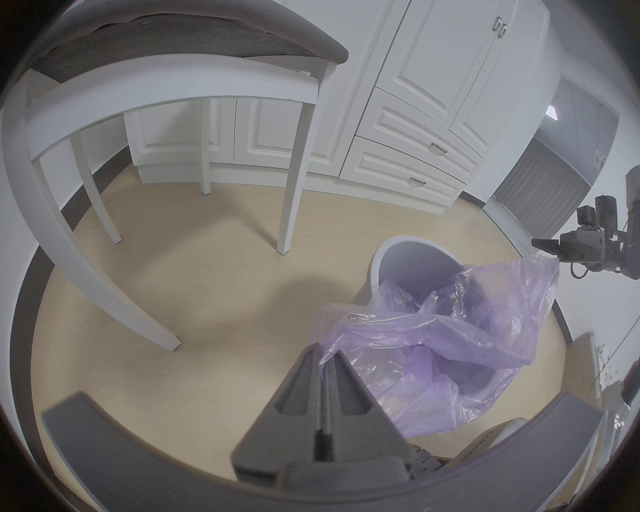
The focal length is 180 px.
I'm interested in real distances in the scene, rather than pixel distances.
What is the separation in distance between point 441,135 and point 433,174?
20.4 cm

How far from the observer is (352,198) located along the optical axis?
2.554 ft

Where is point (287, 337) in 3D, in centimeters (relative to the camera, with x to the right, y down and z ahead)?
(-6.5, 16.3, 33.3)

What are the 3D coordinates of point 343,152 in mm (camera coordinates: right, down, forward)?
(88, -386, 595)

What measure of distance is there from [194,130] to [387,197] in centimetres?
84.6

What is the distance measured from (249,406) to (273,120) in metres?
0.721

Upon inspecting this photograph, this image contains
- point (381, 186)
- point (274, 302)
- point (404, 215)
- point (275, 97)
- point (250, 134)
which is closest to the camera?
point (275, 97)

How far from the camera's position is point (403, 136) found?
564mm

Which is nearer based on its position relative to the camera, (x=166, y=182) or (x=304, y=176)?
(x=304, y=176)

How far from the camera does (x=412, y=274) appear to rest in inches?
10.84

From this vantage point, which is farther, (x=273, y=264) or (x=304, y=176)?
(x=273, y=264)

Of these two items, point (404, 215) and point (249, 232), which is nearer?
point (249, 232)

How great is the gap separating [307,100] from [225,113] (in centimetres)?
40.5

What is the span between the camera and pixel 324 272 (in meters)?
0.466

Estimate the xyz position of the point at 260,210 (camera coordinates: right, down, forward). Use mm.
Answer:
(-198, -152, 558)

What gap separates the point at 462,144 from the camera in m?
0.603

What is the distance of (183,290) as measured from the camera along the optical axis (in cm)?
32.4

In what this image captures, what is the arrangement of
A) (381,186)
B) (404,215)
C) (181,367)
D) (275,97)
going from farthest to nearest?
(404,215) > (381,186) > (181,367) > (275,97)

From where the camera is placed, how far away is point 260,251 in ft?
1.478

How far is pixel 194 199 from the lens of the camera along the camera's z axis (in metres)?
0.508

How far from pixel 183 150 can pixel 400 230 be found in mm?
889

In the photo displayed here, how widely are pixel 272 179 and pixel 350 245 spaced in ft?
1.298

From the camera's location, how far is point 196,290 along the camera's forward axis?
33.4 cm
